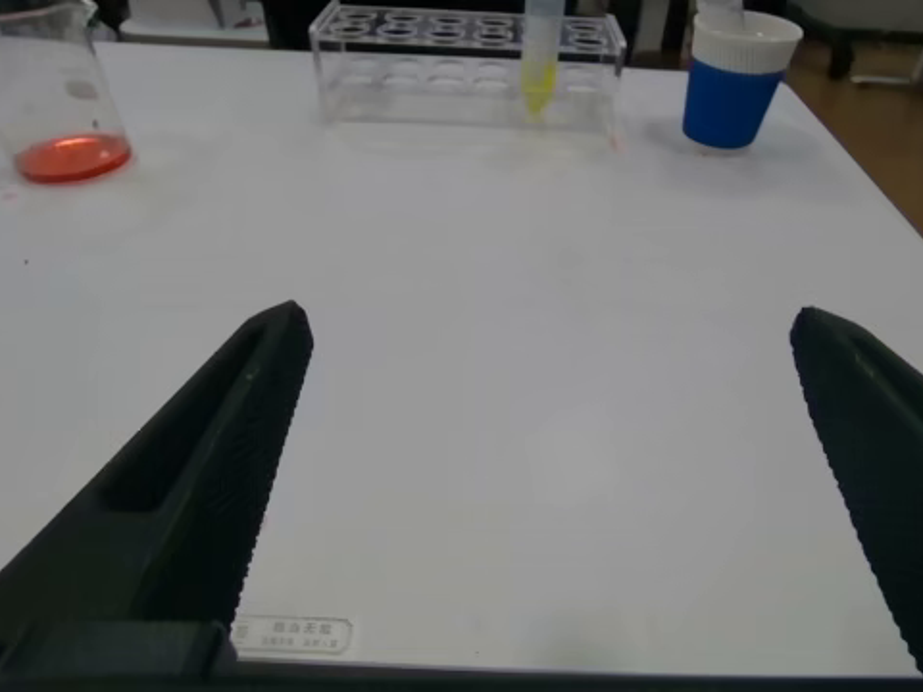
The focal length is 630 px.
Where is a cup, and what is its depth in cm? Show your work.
Position in the image: (743, 47)
Edges: (690, 74), (776, 85)
Size in pixels = sqrt((776 - 690)**2 + (85 - 74)**2) = 87 px
Physical size ~ 6.3 cm
Distance from the camera = focal length * physical size / size in pixels = 630 * 6.3 / 87 = 45.6 cm
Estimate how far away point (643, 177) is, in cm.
46.3
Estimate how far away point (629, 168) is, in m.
0.475
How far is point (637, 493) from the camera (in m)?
0.262
